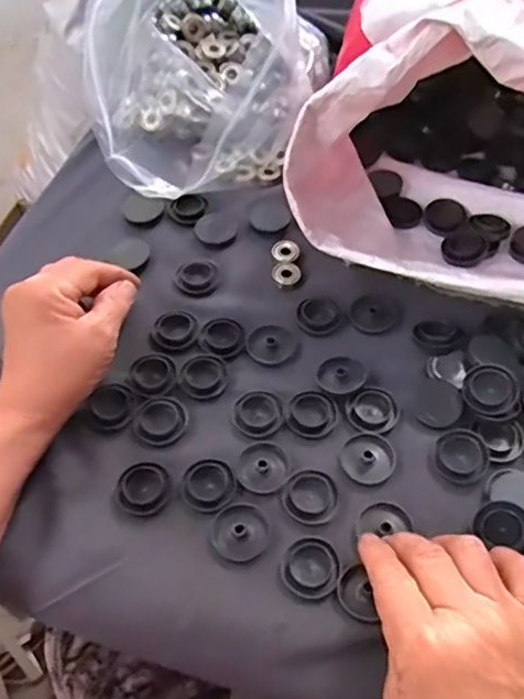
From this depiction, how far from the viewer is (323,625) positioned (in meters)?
0.333

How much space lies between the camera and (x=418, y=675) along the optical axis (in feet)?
0.897

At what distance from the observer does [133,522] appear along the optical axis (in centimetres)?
37.6

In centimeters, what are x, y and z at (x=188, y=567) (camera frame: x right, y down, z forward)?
(-4.1, 12.3, 36.0)

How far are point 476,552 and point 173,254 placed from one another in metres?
0.312

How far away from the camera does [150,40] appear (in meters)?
0.578

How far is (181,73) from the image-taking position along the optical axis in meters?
0.563

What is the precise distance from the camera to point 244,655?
33.7cm

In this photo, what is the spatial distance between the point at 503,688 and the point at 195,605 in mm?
158

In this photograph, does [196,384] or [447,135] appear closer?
[196,384]

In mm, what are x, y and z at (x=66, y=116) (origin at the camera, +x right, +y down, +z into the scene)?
(-253, -303, 825)

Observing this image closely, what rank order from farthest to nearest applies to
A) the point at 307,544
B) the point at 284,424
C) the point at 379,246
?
the point at 379,246
the point at 284,424
the point at 307,544

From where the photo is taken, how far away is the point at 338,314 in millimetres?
458

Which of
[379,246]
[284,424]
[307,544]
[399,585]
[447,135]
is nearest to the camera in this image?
[399,585]

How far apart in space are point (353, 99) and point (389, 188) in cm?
13.4

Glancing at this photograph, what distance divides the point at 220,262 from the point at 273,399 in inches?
5.17

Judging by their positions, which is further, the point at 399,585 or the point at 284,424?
the point at 284,424

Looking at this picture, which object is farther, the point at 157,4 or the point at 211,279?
the point at 157,4

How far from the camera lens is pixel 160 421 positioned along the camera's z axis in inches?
16.22

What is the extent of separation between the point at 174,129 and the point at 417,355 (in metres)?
0.308

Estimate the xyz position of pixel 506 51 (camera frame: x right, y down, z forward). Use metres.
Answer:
(0.140, -0.170, 0.358)

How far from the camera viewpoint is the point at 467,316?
1.483ft

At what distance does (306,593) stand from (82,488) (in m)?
0.150
